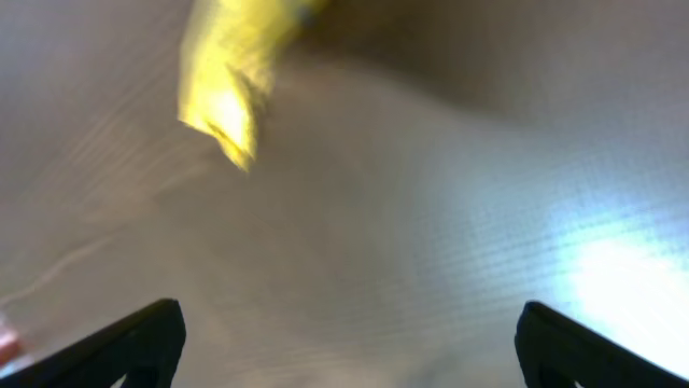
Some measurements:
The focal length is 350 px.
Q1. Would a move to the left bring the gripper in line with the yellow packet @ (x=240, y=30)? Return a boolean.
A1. true

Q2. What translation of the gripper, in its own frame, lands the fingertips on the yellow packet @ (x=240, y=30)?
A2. 5.8cm left, 6.9cm up and 14.0cm forward

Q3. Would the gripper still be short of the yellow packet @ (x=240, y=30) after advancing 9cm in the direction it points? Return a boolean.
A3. true

